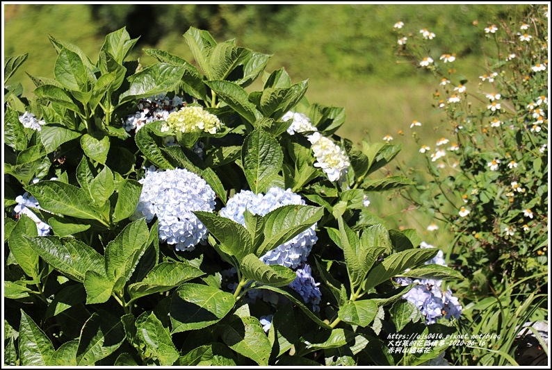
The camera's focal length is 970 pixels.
The pale green hydrangea bud at <193, 120> is how far from the camera? A rough figure will do. Tell me briefly.
Maybe 6 ft.
Not the pixel distance, the real one: how far is the green leaf at <63, 199> from the pale green hydrangea bud at <193, 120>? A rough figure will do. Answer in a sentence.
I get 1 ft.
Please report the distance between the lens and the hydrangea bush at <199, 219>. A rough figure will do. Tell me briefly.
About 5 ft.
Could you tell me how far apart the surface at <163, 155> and the surface at <304, 156> really are? A rough figure will do. Answer in a sentence.
I'd say 1 ft.
What distance separates the surface at <304, 156> from the camera? A rough figure will do. Answer in a sentence.
I'd say 6 ft.
Estimate depth: the green leaf at <63, 199>. A rough figure will do. Answer in a sentence.
The green leaf at <63, 199> sits about 6 ft away.
